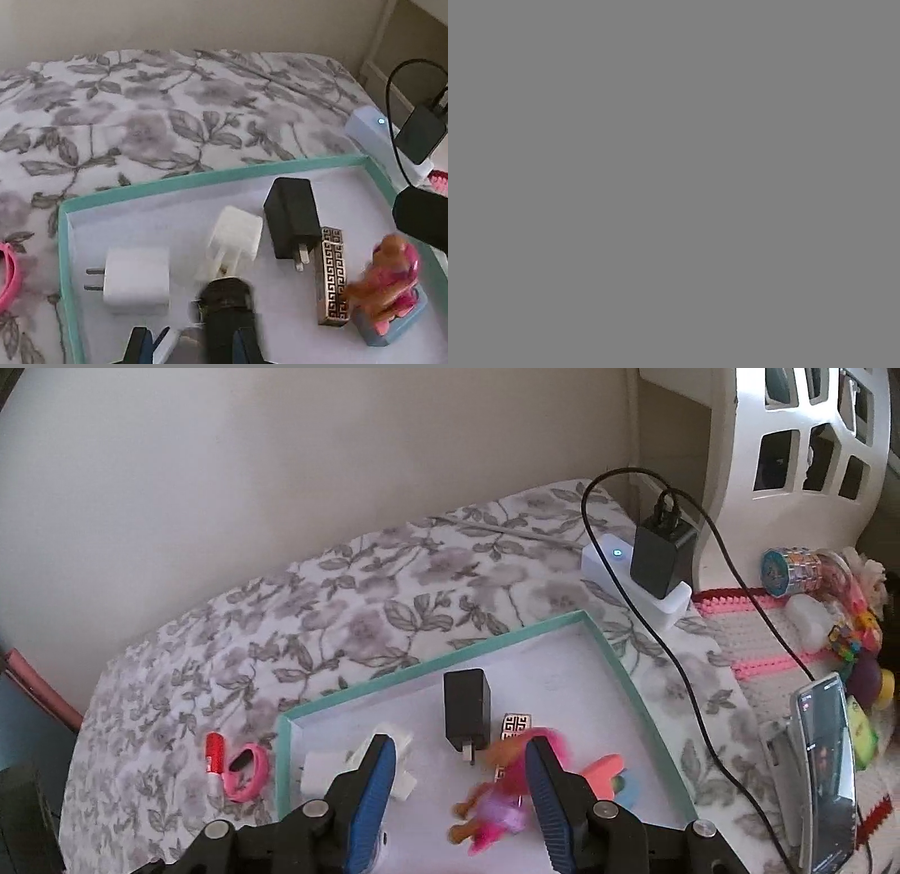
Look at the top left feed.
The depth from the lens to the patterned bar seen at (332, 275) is 23.1 cm.
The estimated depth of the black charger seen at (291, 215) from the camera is 23.3 cm.
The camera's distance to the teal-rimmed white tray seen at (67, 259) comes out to 20.3 cm.
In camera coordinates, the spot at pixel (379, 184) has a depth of 30.9 cm.
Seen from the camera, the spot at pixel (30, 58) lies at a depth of 44.1 cm.
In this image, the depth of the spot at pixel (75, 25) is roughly 43.3 cm.
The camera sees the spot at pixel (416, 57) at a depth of 47.6 cm.
